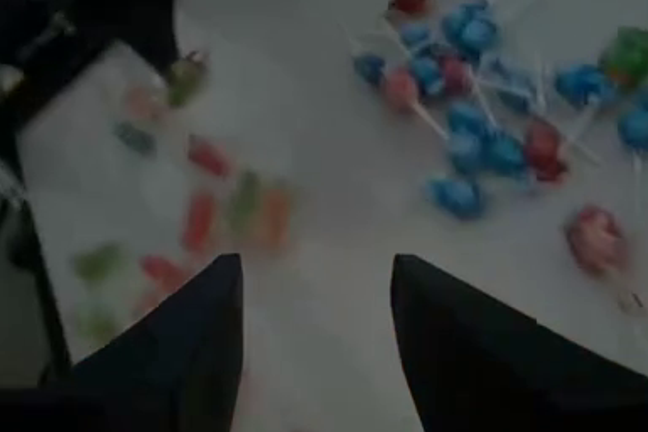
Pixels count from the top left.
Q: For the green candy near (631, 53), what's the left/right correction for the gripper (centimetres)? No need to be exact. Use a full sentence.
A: The off-center distance of the green candy near (631, 53) from the gripper centerline is 19 centimetres right.
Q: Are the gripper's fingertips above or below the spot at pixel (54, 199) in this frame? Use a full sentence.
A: The gripper's fingertips appear below the spot at pixel (54, 199) in the frame.
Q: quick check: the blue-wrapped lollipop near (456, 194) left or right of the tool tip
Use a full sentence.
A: To bring the tool in line with the blue-wrapped lollipop near (456, 194), nudge it right.
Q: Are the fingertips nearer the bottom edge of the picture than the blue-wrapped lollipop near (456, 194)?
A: Yes.
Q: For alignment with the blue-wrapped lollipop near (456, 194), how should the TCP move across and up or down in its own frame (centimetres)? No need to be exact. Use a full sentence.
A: To line the gripper up with the blue-wrapped lollipop near (456, 194) in its own frame, it should move 10 centimetres right and 7 centimetres down.
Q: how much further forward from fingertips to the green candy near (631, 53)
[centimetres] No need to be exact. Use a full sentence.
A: Along the gripper's pointing direction, the green candy near (631, 53) lies ahead of the fingertips by 22 centimetres.
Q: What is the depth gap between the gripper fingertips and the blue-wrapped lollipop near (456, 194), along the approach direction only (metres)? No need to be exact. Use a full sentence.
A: Measured along the approach axis, the fingertips are short of the blue-wrapped lollipop near (456, 194) by 0.21 metres.
